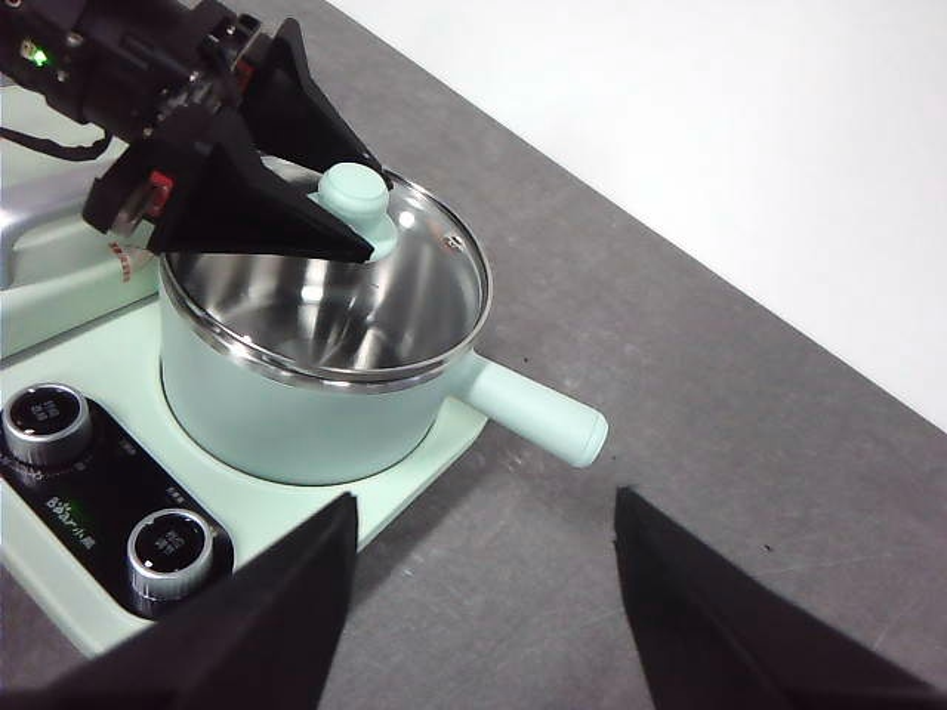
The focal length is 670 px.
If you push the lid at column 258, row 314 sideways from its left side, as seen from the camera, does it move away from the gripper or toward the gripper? Toward the gripper
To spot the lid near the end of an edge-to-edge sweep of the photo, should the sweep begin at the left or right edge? Right
